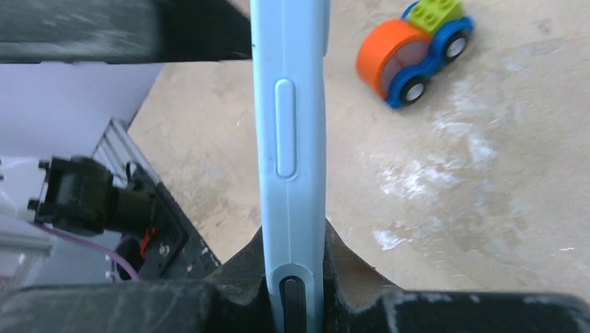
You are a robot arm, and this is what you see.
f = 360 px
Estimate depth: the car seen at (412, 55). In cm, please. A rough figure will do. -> 30 cm
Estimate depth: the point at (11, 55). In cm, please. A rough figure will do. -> 8 cm
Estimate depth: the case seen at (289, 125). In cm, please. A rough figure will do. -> 6 cm
